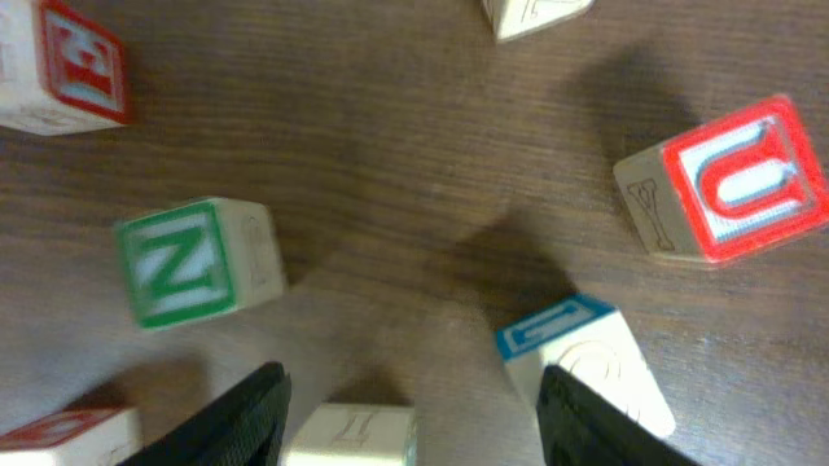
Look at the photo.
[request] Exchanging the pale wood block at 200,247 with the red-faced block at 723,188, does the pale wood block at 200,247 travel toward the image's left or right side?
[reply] right
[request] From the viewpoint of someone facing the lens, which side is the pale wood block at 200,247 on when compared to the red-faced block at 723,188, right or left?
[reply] right
